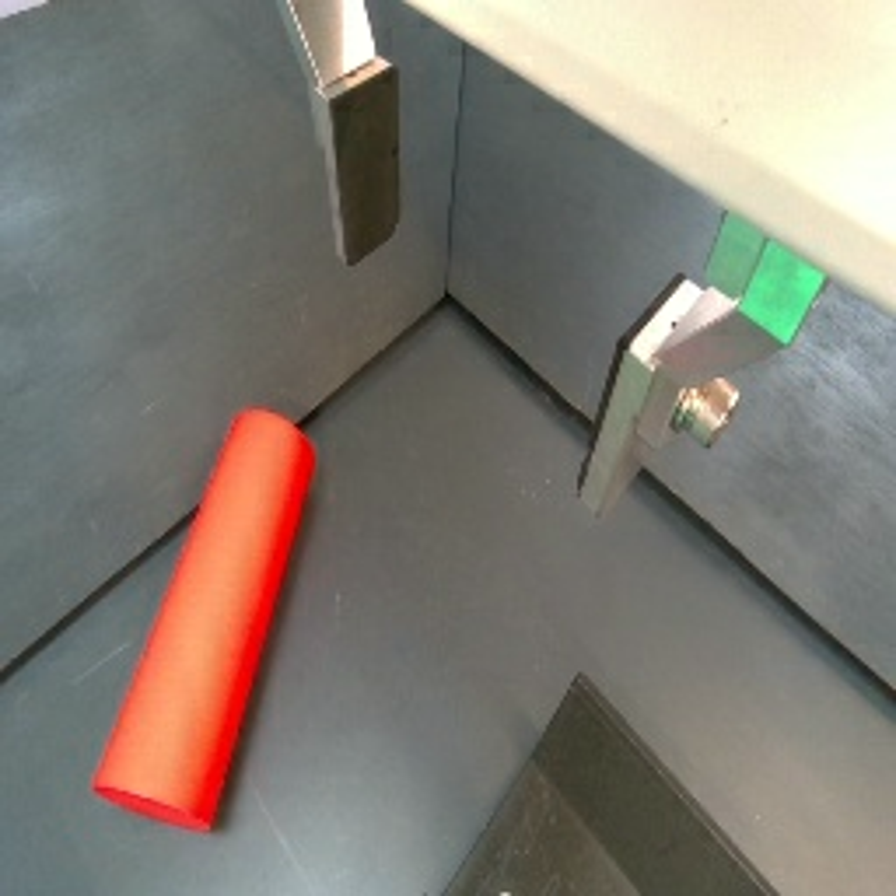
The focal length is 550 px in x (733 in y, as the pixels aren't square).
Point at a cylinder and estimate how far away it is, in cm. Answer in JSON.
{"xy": [211, 624], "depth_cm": 24.8}
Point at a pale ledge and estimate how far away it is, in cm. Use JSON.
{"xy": [698, 89], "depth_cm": 6.4}
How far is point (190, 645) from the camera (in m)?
0.242
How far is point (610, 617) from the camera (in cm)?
30.2
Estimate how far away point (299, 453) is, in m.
0.304
